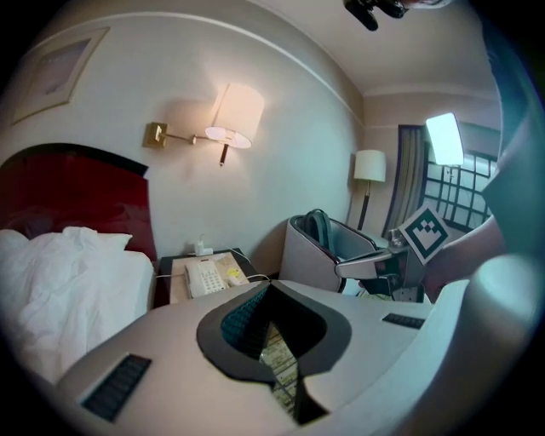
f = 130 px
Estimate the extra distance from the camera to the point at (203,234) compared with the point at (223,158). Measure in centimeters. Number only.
16.2

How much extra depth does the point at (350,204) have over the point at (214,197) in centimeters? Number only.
112.1

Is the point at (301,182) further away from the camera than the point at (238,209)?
yep

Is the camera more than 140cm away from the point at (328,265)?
nope

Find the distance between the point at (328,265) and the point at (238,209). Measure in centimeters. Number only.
65.2

